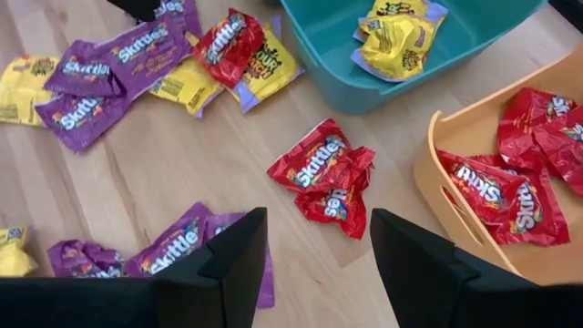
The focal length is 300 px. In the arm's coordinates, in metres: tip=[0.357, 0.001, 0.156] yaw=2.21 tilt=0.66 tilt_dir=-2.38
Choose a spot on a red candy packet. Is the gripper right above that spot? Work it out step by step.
Red candy packet: at (225, 49)
Where the gripper would land: (320, 240)
Offset right in the picture ≈ -0.087 m
Offset up in the picture ≈ 0.178 m
Picture right, in the arm's axes = (cos(yaw), sin(yaw)) = (cos(2.21), sin(2.21)) = (-0.597, 0.803)
Picture up, in the arm's axes = (-sin(yaw), cos(yaw)) = (-0.803, -0.597)
Move = offset right × picture right + offset up × picture up = -0.087 × (-0.597, 0.803) + 0.178 × (-0.803, -0.597) = (-0.091, -0.176) m
Target = tip + move = (0.357, 0.001) + (-0.091, -0.176) = (0.266, -0.175) m
Distance to move = √((-0.091)² + (-0.176)²) = 0.198 m
Lined up (within 0.02 m)? 0.198 ≥ 0.02, so no
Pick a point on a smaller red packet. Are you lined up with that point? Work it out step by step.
Smaller red packet: at (334, 205)
Where the gripper would land: (320, 240)
Offset right in the picture ≈ 0.014 m
Offset up in the picture ≈ 0.028 m
Picture right, in the arm's axes = (cos(yaw), sin(yaw)) = (cos(2.21), sin(2.21)) = (-0.597, 0.803)
Picture up, in the arm's axes = (-sin(yaw), cos(yaw)) = (-0.803, -0.597)
Move = offset right × picture right + offset up × picture up = 0.014 × (-0.597, 0.803) + 0.028 × (-0.803, -0.597) = (-0.031, -0.005) m
Target = tip + move = (0.357, 0.001) + (-0.031, -0.005) = (0.326, -0.004) m
Distance to move = √((-0.031)² + (-0.005)²) = 0.031 m
Lined up (within 0.02 m)? 0.031 ≥ 0.02, so no
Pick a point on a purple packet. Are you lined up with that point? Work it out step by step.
Purple packet: at (82, 260)
Where the gripper would land: (320, 240)
Offset right in the picture ≈ -0.206 m
Offset up in the picture ≈ -0.019 m
Picture right, in the arm's axes = (cos(yaw), sin(yaw)) = (cos(2.21), sin(2.21)) = (-0.597, 0.803)
Picture up, in the arm's axes = (-sin(yaw), cos(yaw)) = (-0.803, -0.597)
Move = offset right × picture right + offset up × picture up = -0.206 × (-0.597, 0.803) + (-0.019) × (-0.803, -0.597) = (0.138, -0.154) m
Target = tip + move = (0.357, 0.001) + (0.138, -0.154) = (0.495, -0.153) m
Distance to move = √(0.138² + (-0.154)²) = 0.207 m
Lined up (within 0.02 m)? 0.207 ≥ 0.02, so no
